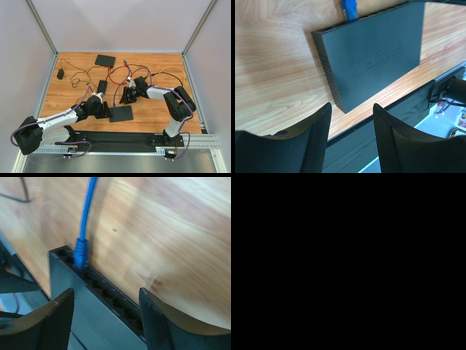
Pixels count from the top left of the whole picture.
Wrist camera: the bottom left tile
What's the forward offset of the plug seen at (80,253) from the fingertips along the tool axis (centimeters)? 4.6
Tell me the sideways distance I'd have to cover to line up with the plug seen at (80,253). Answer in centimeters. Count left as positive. +2.5
